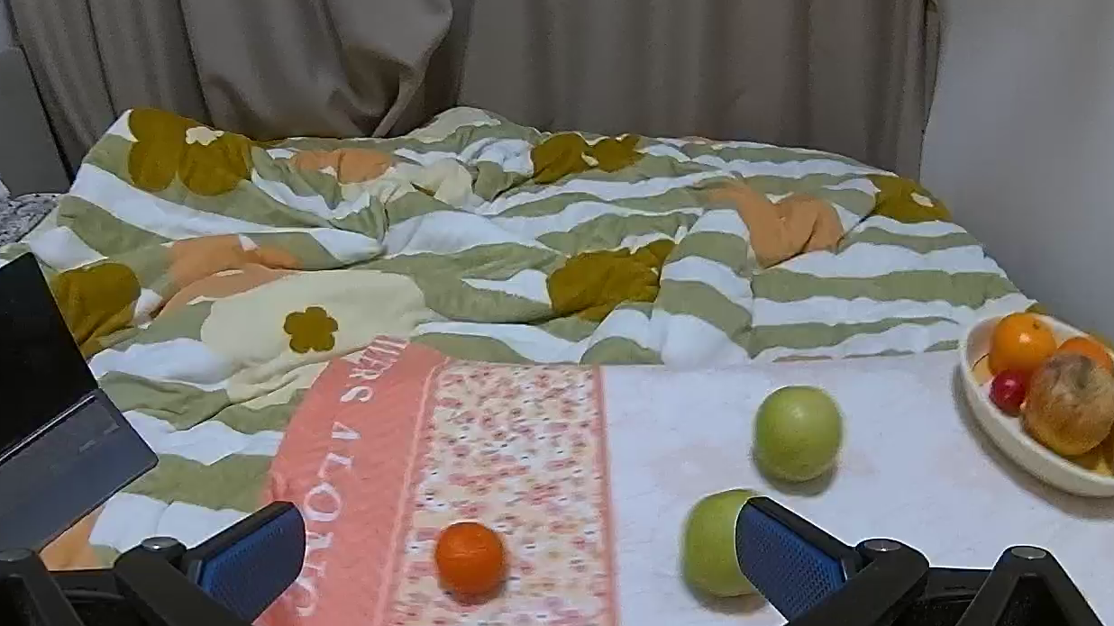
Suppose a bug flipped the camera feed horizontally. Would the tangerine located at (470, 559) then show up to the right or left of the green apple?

Right

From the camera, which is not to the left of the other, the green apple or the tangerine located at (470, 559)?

The green apple

